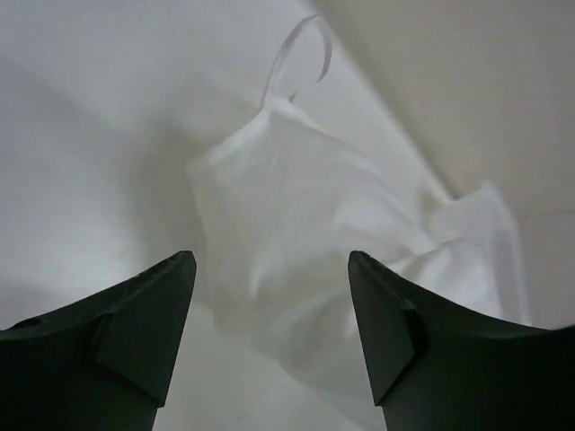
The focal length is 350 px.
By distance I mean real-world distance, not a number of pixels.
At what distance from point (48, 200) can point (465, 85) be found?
0.60 metres

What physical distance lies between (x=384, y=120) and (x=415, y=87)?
118 mm

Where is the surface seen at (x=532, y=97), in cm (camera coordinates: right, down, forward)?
(40.0, -19.6, 55.1)

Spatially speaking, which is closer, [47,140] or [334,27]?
[47,140]

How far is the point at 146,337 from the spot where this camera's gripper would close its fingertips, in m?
0.06

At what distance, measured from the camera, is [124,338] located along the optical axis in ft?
0.28

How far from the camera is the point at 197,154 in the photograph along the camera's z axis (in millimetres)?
270

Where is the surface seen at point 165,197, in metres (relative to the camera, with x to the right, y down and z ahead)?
(-0.081, -0.017, 0.246)

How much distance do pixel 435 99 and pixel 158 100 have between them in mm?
510

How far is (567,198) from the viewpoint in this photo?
74.8 cm

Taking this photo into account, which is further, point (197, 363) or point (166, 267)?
point (197, 363)

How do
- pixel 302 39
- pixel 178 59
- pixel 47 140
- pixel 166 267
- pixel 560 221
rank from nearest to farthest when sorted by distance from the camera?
pixel 166 267 < pixel 47 140 < pixel 178 59 < pixel 302 39 < pixel 560 221

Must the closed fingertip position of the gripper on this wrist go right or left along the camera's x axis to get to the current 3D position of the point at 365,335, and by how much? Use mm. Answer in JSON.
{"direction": "right", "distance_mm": 34}

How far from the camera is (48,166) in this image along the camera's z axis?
0.639 ft

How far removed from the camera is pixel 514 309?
0.73 m

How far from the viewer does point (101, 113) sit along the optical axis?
220 mm

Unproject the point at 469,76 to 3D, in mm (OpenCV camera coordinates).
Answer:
(296, -226, 544)

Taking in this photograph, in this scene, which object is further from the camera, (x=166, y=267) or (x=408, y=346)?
(x=166, y=267)

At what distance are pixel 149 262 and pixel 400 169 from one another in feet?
1.42

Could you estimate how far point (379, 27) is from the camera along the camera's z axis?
50.7 centimetres

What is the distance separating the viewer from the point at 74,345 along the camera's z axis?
0.07m

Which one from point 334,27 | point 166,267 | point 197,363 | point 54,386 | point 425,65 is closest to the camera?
point 54,386

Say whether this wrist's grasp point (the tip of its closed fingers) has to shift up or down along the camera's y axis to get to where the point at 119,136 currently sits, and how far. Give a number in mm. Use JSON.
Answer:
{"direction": "up", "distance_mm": 72}

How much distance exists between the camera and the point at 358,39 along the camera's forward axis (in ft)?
1.64

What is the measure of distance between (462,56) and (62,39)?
1.723ft

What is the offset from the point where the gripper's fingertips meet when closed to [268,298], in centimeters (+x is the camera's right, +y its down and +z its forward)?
(-0.6, 4.9, 14.5)

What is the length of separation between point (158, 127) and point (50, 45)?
76 mm
